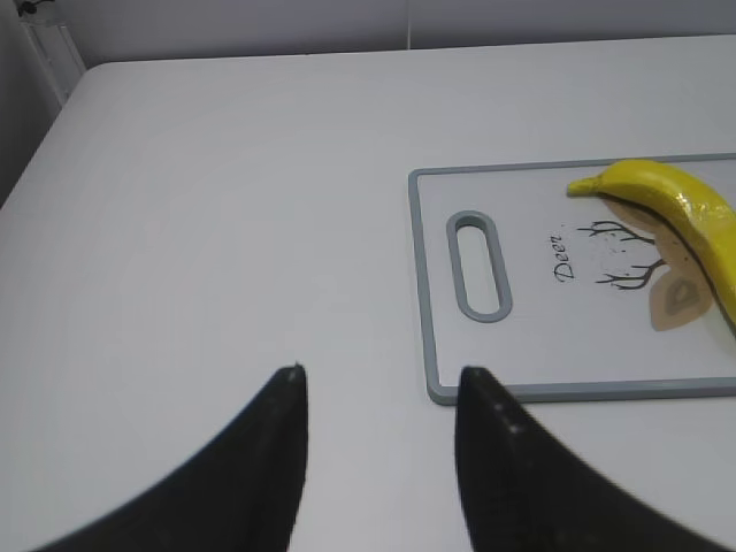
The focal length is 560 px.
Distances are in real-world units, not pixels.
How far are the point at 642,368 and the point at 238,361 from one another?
0.276 meters

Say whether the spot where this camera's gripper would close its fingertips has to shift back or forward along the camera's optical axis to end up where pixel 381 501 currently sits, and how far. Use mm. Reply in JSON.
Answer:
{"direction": "forward", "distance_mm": 216}

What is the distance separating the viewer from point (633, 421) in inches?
14.07

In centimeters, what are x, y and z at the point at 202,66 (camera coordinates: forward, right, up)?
(68.8, -20.4, 23.5)

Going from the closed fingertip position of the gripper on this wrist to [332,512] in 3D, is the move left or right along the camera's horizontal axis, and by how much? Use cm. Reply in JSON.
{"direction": "left", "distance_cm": 2.5}

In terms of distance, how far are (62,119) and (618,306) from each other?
1.967 feet

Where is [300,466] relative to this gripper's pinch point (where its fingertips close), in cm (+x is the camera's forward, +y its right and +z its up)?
(-0.9, -1.6, -0.8)

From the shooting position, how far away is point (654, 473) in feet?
1.102

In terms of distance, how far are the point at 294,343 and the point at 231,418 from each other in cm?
6.8

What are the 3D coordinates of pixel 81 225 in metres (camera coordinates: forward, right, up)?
(0.514, -0.262, 0.031)

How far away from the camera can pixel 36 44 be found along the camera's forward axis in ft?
2.159

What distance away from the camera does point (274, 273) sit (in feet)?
1.509

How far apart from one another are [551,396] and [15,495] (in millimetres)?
344

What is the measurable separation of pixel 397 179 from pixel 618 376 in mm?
254

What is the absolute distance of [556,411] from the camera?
0.365 metres

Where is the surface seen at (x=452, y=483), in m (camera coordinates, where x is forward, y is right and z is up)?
(0.340, 0.049, -0.134)

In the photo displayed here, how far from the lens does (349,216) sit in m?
0.497

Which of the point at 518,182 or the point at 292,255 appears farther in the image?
the point at 518,182

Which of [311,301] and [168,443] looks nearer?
[168,443]

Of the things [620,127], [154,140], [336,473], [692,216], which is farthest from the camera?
[154,140]

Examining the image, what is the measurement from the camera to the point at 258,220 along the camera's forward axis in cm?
50.2

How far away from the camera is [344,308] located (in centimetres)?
43.0

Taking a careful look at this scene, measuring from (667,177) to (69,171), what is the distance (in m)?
0.549

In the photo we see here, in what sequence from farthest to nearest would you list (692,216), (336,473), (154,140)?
(154,140) → (692,216) → (336,473)

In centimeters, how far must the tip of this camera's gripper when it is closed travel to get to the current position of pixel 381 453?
25.1

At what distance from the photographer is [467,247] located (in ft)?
1.510
